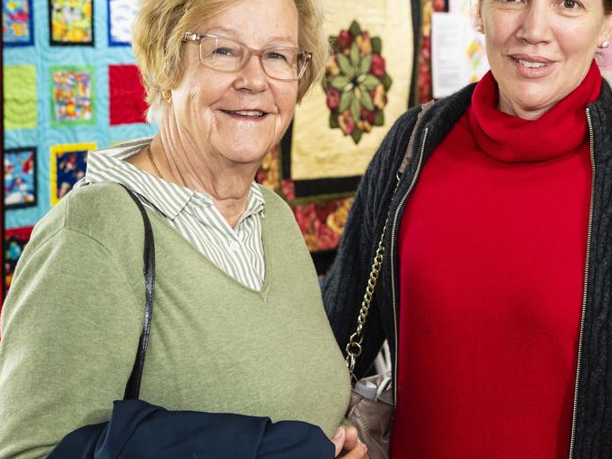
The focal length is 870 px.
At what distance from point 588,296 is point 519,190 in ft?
0.78

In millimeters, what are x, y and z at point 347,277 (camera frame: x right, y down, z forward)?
(88, 100, 1850)

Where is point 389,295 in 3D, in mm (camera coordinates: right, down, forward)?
(165, 130, 1735)

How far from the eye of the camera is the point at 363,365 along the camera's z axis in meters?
1.84

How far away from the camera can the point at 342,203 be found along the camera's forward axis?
3.54m

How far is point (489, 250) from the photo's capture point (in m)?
1.57

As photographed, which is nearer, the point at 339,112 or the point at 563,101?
the point at 563,101

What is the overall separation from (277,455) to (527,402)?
25.7 inches

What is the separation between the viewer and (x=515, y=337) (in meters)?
1.53

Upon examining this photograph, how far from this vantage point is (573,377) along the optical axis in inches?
58.5

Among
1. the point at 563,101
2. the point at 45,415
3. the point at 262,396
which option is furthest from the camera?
the point at 563,101

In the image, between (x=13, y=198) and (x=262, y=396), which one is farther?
(x=13, y=198)

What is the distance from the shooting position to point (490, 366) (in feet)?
5.09

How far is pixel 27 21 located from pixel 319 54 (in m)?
1.27

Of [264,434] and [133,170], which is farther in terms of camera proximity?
[133,170]

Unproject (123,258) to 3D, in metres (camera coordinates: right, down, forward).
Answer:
(-0.23, 0.04, 1.10)

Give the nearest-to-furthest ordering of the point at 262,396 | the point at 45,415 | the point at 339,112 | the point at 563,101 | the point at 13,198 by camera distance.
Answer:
the point at 45,415, the point at 262,396, the point at 563,101, the point at 13,198, the point at 339,112

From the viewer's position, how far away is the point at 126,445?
98 centimetres

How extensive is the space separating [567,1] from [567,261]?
1.53 ft

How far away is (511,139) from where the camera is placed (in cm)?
158

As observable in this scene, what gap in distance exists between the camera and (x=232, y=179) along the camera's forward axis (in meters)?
1.37

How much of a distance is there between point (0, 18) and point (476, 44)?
239 centimetres

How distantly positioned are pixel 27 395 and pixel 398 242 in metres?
0.86
